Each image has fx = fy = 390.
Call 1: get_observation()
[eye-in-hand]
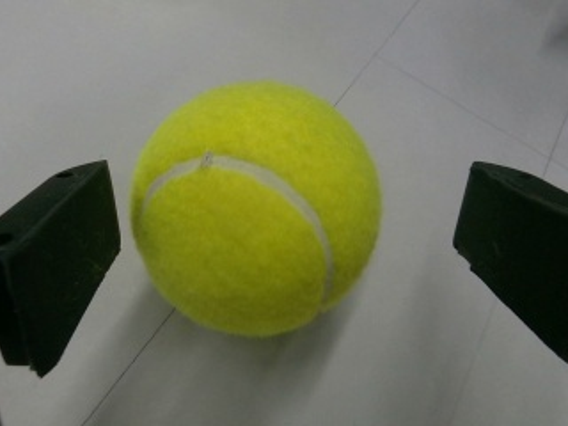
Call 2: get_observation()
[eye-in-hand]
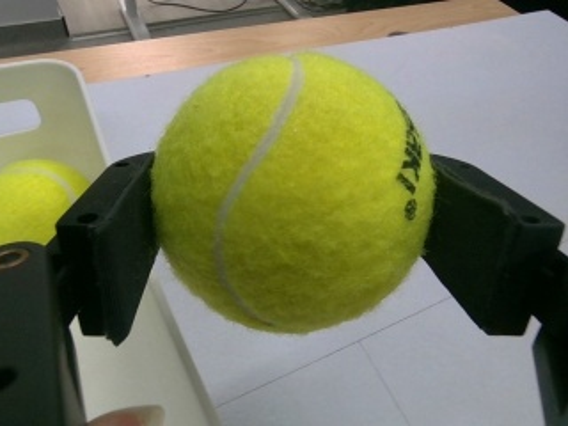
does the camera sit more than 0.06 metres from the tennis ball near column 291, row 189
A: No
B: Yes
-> B: Yes
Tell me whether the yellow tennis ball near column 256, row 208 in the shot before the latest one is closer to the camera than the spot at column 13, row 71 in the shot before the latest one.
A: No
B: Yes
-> B: Yes
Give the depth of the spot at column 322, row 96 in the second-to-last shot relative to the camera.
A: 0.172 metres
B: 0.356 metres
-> A: 0.172 metres
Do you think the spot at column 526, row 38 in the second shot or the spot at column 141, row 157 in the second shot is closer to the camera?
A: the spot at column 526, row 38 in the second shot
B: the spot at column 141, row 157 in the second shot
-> B: the spot at column 141, row 157 in the second shot
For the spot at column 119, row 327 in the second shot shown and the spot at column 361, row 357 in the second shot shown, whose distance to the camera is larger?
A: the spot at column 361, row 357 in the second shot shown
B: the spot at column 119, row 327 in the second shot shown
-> A: the spot at column 361, row 357 in the second shot shown
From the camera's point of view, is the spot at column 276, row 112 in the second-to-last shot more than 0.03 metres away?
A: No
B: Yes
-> B: Yes
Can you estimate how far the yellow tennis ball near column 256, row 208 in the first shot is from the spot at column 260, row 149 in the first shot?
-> 0.012 metres
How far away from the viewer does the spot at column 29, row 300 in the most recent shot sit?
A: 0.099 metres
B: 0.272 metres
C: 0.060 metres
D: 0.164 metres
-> C: 0.060 metres
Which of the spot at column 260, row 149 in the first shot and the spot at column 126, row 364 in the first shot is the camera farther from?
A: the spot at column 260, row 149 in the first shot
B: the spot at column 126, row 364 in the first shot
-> B: the spot at column 126, row 364 in the first shot
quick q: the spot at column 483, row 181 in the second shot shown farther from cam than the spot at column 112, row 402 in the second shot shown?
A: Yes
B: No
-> B: No
